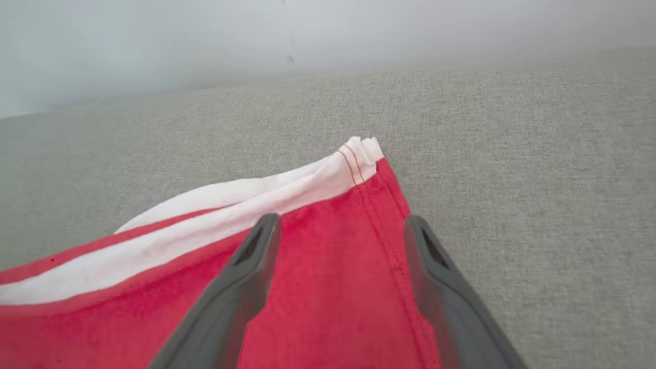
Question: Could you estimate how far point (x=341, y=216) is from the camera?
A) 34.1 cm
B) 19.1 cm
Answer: B)

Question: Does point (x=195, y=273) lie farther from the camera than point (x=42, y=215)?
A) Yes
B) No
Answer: B)

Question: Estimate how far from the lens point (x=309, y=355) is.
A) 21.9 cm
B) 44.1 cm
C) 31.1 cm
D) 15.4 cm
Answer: D)

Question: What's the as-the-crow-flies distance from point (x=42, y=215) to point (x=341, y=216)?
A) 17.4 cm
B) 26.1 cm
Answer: B)

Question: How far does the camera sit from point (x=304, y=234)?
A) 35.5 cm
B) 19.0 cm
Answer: B)

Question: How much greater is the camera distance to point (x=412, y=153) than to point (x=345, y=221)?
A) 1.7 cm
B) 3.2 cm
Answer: B)

